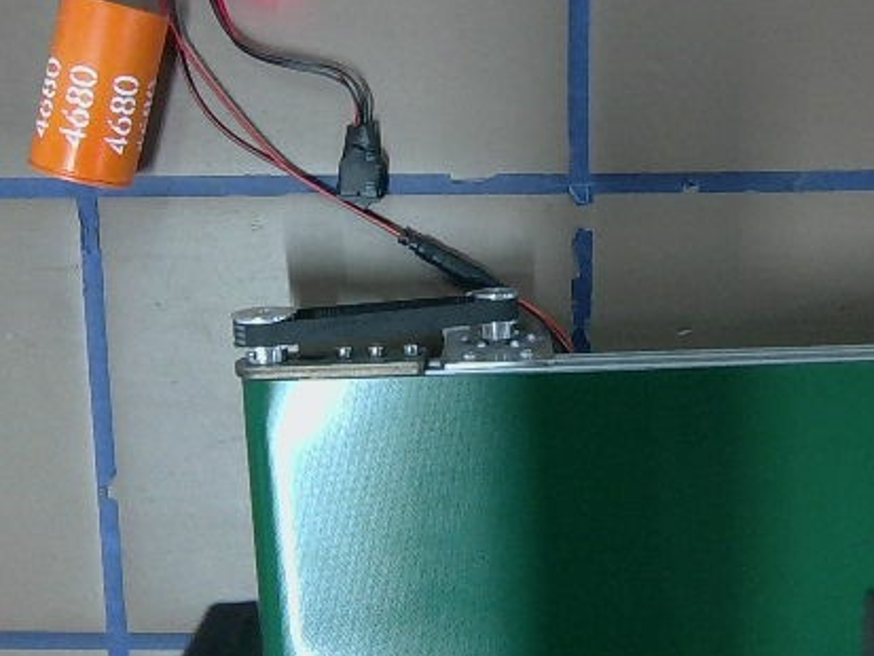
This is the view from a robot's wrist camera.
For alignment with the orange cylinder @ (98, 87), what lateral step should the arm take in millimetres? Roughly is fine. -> Estimate: 180 mm left.
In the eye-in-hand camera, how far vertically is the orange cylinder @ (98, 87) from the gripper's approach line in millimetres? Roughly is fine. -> That's 104 mm up, gripper frame.
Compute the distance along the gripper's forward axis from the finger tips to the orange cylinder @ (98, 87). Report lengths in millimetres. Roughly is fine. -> 279 mm ahead.
